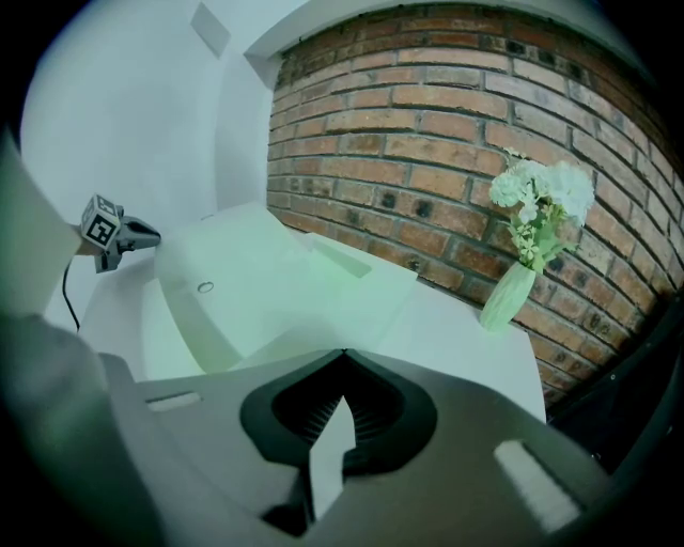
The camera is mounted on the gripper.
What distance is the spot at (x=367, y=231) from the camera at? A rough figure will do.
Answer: 38 centimetres
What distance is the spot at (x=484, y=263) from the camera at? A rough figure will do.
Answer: 25 centimetres
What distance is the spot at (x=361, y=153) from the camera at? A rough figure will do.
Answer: 32 centimetres
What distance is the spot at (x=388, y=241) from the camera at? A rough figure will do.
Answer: 36 centimetres
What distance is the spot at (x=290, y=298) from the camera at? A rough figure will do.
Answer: 24 centimetres
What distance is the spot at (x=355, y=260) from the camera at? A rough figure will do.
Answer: 27 centimetres
